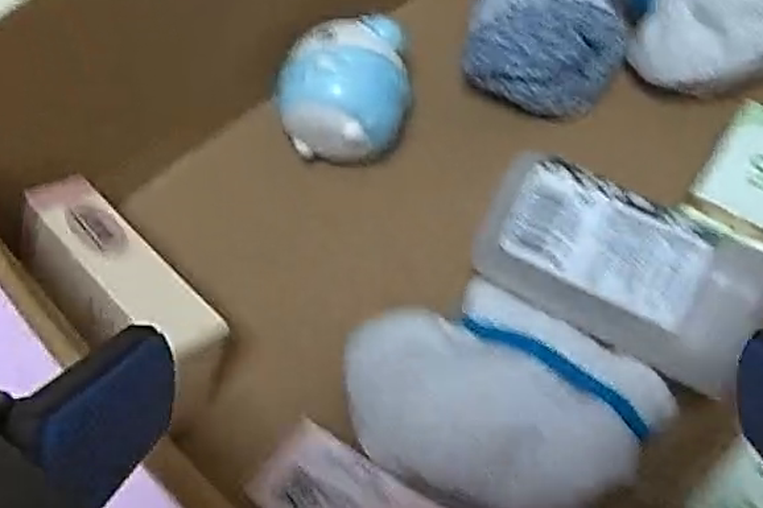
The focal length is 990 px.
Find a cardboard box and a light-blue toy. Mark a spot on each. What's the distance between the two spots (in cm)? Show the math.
Cardboard box: at (133, 81), depth ≈ 31.4 cm
Light-blue toy: at (346, 74), depth ≈ 32.9 cm
Offset in the image plane ≈ 7.0 cm
Depth offset = 32.9 − 31.4 = 1.5 cm
Total distance = √(offset in the image plane² + depth offset²) = √(7.0² + 1.5²) = 7.2 cm
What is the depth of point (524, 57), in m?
0.35
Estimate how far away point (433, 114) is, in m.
0.37
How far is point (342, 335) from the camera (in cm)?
31.2
